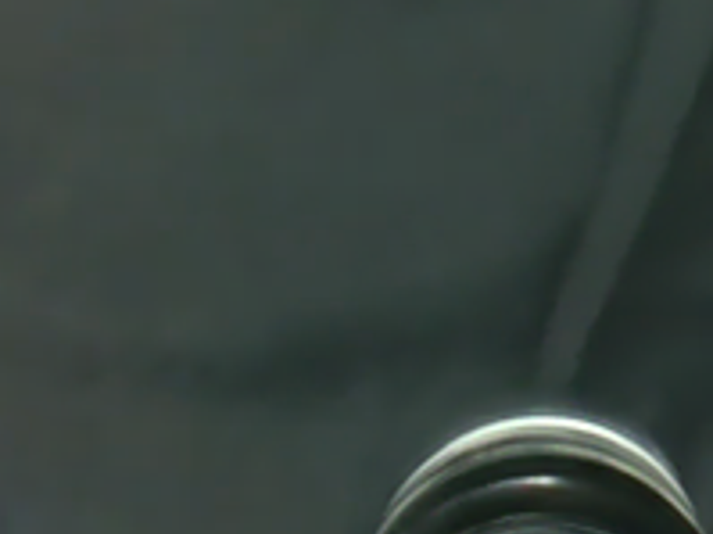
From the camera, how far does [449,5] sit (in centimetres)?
34.8

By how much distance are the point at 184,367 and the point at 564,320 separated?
0.083m

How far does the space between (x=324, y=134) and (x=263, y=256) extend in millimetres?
29

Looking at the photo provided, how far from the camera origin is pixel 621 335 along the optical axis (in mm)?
347

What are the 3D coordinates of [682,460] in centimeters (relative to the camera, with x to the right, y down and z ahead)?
(7.0, 4.2, 34.7)

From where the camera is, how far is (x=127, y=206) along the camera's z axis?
1.178ft

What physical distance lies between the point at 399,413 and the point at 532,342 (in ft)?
0.107

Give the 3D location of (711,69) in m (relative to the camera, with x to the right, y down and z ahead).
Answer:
(0.076, -0.043, 0.342)

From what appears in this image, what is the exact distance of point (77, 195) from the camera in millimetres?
360

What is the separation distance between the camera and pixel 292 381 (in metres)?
0.357

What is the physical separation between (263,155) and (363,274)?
34 millimetres

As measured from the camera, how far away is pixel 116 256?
1.181ft

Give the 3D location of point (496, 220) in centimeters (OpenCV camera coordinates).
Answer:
(3.0, -1.0, 35.0)

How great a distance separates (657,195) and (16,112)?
0.139 metres

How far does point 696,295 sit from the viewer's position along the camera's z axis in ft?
1.132

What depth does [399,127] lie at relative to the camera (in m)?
0.351

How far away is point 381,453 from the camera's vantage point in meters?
0.355
